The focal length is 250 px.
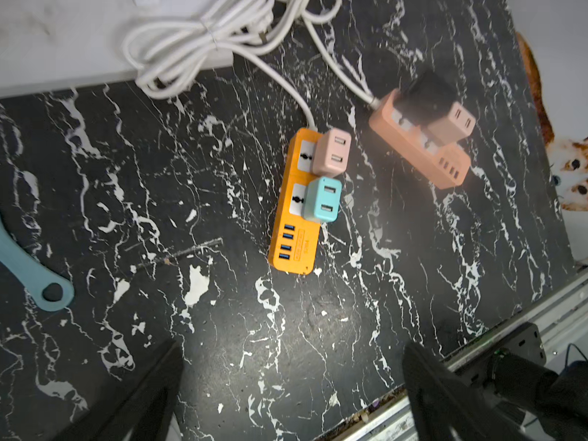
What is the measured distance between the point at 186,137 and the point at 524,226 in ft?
1.831

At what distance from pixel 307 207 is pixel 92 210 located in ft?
0.724

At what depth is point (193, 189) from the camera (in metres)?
0.280

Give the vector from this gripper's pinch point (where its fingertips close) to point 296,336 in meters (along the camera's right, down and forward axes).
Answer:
(0.002, 0.086, 0.212)

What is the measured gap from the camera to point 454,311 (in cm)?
37.9

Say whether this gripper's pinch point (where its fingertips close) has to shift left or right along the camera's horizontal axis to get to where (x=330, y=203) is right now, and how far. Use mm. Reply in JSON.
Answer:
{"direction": "right", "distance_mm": 35}

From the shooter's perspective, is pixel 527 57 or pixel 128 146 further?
pixel 527 57

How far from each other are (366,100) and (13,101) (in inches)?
15.30

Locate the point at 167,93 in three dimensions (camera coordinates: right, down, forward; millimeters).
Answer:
(-132, -124, 256)

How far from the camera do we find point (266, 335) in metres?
0.298

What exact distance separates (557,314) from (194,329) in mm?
606

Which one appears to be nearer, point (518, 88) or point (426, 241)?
point (426, 241)

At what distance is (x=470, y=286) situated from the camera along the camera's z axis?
1.281 feet

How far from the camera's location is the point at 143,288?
0.264 meters

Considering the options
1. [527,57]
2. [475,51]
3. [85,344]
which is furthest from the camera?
[527,57]

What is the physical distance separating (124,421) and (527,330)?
562 mm

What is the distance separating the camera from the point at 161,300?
0.881 ft

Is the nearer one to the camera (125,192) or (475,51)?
(125,192)

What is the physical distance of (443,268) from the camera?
1.234ft

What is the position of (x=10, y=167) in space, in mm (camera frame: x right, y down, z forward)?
(-271, -48, 236)

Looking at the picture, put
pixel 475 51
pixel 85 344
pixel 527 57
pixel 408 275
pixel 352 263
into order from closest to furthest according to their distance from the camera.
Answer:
pixel 85 344 < pixel 352 263 < pixel 408 275 < pixel 475 51 < pixel 527 57

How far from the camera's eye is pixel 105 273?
255mm

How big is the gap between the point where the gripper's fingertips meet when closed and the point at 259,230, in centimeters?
21.1

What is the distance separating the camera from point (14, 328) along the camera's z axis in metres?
0.234

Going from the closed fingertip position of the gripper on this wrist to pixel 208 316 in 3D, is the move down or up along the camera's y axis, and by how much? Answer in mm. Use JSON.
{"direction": "down", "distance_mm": 52}

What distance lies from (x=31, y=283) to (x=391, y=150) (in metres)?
0.438

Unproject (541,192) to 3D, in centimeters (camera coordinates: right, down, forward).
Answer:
(45.3, -4.8, 44.6)
